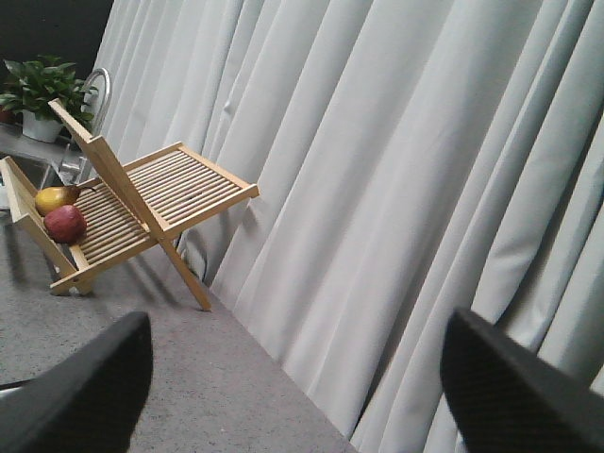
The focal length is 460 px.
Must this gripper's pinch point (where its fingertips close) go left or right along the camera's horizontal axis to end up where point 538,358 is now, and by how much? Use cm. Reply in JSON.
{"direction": "right", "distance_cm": 4.5}

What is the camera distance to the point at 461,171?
2.211ft

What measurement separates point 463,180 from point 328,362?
353 mm

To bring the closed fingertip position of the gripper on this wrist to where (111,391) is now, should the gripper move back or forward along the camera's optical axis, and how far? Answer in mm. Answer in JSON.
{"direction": "back", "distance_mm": 27}

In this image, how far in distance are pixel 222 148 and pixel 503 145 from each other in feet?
2.19

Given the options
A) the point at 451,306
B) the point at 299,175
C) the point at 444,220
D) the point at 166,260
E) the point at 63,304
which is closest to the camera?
the point at 451,306

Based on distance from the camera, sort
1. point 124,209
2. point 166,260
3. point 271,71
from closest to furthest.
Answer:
point 124,209, point 271,71, point 166,260

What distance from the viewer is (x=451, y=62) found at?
0.67 meters

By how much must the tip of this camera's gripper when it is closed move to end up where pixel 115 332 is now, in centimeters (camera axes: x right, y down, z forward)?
(-4.1, -0.7, -1.8)

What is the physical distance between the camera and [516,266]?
0.55 m

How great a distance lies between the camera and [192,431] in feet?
1.88

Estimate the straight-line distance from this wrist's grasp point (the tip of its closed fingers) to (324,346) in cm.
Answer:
69.9

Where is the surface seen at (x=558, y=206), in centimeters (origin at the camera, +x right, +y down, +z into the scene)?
(29.7, -1.2, 54.8)

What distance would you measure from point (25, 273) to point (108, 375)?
0.84 m

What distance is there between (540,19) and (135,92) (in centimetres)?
136.0

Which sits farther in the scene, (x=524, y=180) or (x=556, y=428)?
(x=524, y=180)

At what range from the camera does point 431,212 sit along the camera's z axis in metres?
0.68

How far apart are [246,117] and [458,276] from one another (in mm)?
634

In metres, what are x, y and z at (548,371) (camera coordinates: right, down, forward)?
(0.045, 0.028, 0.085)

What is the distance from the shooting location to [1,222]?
95.8cm

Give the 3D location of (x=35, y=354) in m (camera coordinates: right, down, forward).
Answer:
(-0.348, 0.178, 0.601)

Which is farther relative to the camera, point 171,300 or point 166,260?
point 166,260

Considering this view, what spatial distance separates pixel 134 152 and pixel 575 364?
4.481 feet

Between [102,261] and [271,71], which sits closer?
[102,261]

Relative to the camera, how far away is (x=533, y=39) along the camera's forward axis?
58.4 centimetres

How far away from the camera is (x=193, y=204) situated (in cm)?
91.7

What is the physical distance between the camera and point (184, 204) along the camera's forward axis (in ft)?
3.04
